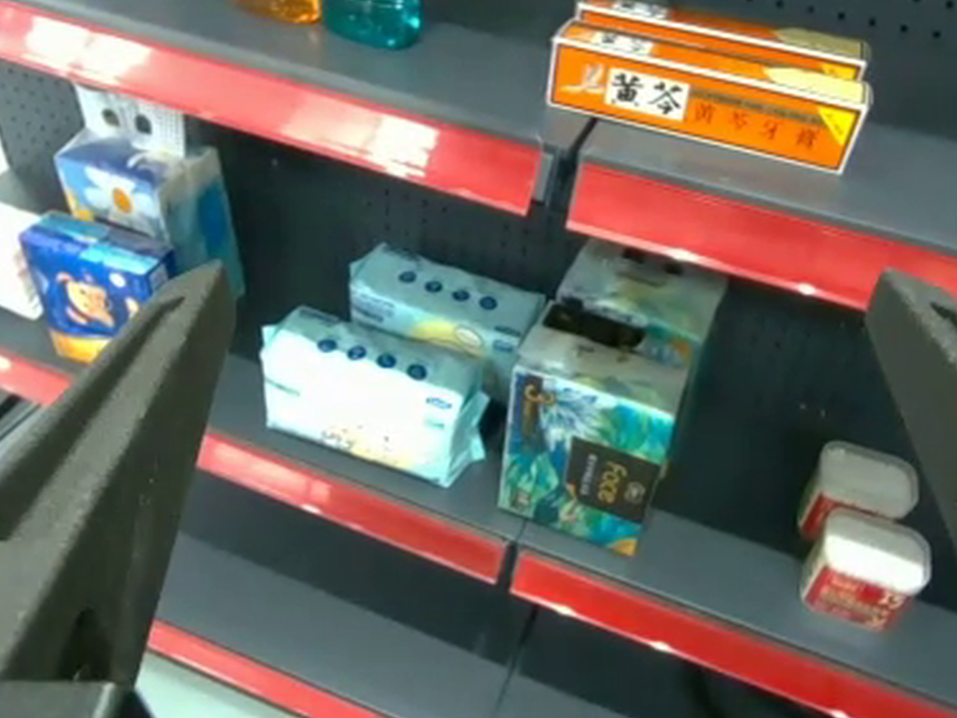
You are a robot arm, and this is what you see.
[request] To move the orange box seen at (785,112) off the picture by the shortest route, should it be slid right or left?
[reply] right
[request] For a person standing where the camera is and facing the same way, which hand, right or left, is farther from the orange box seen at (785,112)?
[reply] left
